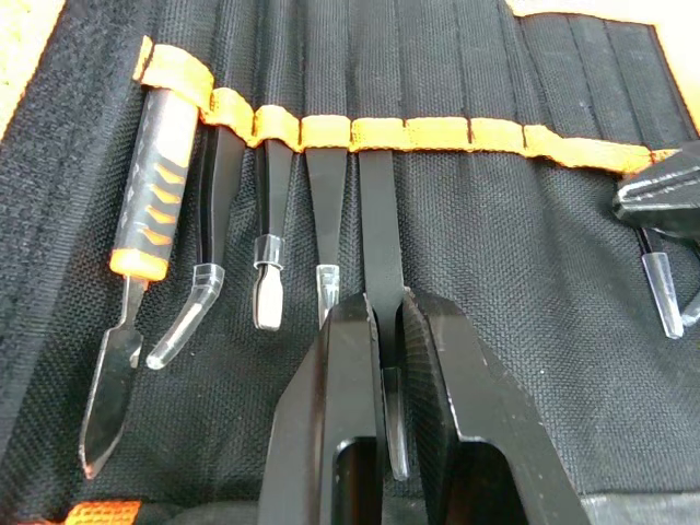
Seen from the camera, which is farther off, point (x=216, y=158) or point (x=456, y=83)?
point (x=456, y=83)
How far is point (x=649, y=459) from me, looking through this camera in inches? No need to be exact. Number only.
4
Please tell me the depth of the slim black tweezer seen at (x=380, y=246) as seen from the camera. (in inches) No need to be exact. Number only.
4
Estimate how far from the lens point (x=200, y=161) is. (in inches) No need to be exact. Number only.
4
